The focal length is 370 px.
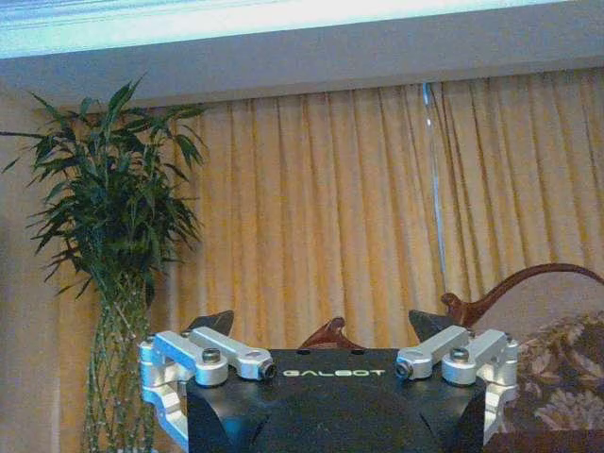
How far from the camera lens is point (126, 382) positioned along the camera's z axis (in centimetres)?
174.1

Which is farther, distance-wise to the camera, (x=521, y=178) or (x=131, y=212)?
(x=521, y=178)

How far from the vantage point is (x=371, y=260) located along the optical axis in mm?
2379

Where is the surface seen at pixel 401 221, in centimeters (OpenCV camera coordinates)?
(62.7, -6.4, 239.2)

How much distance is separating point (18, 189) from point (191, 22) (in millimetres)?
1427

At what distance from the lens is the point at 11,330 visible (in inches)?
81.32

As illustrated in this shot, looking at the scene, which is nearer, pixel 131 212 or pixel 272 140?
pixel 131 212

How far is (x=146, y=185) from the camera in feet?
5.816

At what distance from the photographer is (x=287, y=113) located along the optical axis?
253.8 cm

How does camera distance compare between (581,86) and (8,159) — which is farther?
(581,86)

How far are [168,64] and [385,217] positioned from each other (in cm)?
155.1

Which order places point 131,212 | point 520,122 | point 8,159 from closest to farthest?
point 131,212 → point 8,159 → point 520,122

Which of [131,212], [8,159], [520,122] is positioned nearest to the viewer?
[131,212]

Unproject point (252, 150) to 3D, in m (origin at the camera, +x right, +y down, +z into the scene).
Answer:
(-0.348, -0.546, 2.514)

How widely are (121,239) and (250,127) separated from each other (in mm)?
1212

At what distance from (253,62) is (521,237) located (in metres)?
1.965

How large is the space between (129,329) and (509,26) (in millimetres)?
2369

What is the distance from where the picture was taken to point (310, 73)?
2194mm

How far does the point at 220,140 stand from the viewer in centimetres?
253.7

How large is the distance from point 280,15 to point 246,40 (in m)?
0.200

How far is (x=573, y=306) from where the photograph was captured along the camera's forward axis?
1704mm

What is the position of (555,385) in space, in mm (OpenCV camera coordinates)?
(986, 606, 1446)

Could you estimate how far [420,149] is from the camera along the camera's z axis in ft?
8.038
